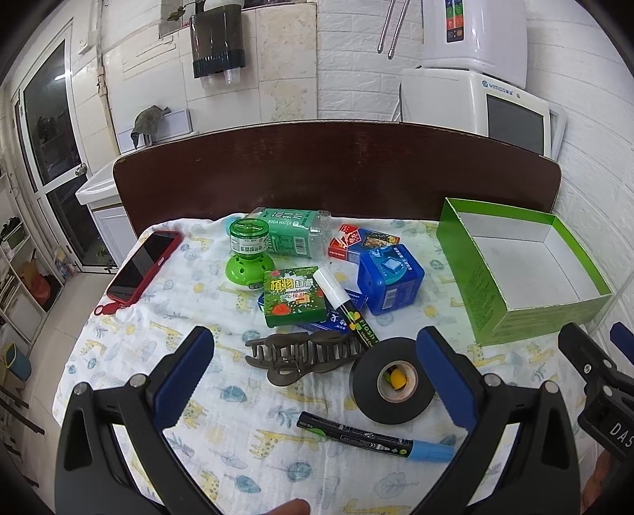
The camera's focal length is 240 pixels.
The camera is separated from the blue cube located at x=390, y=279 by 0.228 meters.
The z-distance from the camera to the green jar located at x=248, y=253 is 0.258 meters.
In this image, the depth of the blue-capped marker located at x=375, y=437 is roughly 0.151 meters.
